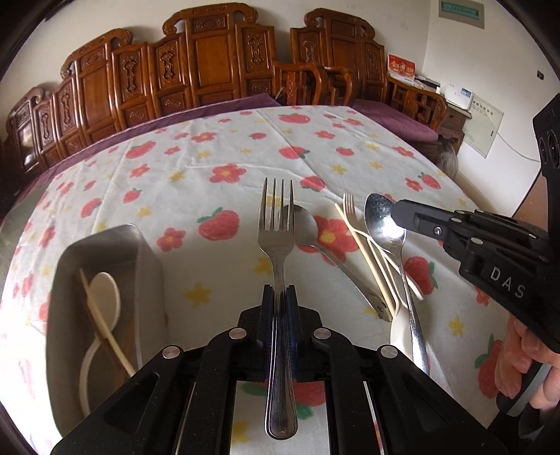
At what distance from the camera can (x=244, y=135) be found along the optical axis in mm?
404

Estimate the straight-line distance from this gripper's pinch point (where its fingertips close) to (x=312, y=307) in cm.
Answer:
6.5

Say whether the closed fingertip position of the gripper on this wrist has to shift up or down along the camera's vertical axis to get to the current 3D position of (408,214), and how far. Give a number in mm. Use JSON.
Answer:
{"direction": "up", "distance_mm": 50}

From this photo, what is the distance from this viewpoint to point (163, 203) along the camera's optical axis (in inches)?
10.56

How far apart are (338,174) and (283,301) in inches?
10.18

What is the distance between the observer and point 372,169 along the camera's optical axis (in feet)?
1.09

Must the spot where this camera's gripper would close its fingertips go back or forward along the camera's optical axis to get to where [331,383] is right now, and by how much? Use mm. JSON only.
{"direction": "back", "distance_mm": 75}

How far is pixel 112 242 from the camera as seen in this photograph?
0.563 feet

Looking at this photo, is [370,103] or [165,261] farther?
[370,103]

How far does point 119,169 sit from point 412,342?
53.7cm

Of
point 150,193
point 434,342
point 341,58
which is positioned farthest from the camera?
point 341,58

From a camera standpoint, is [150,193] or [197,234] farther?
[150,193]

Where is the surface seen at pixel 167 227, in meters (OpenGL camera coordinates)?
(-0.138, 0.013, -0.239)

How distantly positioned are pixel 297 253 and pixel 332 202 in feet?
0.32

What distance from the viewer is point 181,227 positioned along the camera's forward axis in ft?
0.79

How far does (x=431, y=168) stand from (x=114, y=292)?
567mm

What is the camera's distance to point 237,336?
0.252ft

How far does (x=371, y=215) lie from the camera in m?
0.15

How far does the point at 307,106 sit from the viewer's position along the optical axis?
0.56 m

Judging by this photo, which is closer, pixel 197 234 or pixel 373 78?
pixel 197 234

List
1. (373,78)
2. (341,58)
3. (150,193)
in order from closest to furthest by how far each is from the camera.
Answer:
(150,193)
(341,58)
(373,78)

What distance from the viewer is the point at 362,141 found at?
40.8 centimetres

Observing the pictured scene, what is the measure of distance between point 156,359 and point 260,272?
0.488ft

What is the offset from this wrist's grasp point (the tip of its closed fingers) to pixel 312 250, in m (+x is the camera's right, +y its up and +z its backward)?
(0.035, 0.022, -0.092)

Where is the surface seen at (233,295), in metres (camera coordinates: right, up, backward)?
(-0.041, -0.052, -0.188)

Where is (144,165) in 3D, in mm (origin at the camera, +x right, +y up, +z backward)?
(-262, 141, -340)

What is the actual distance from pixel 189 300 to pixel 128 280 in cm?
8.1
